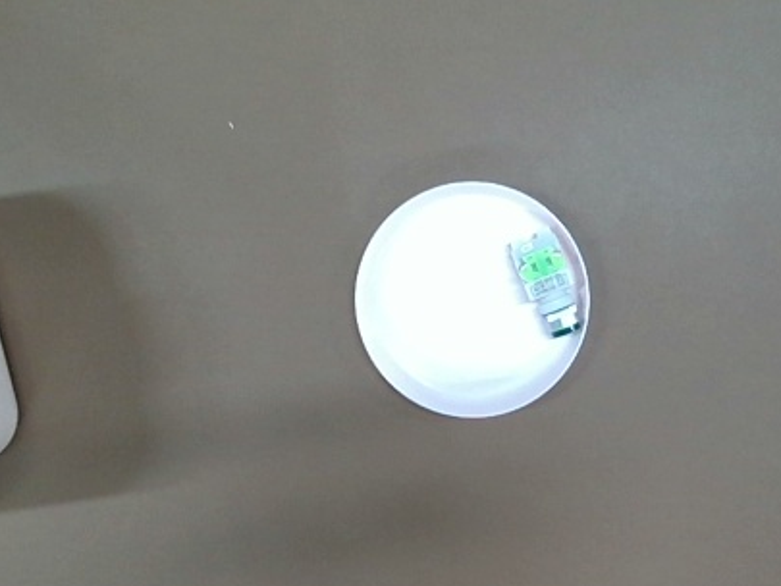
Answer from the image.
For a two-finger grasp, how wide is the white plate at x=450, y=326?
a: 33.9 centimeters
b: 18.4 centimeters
b
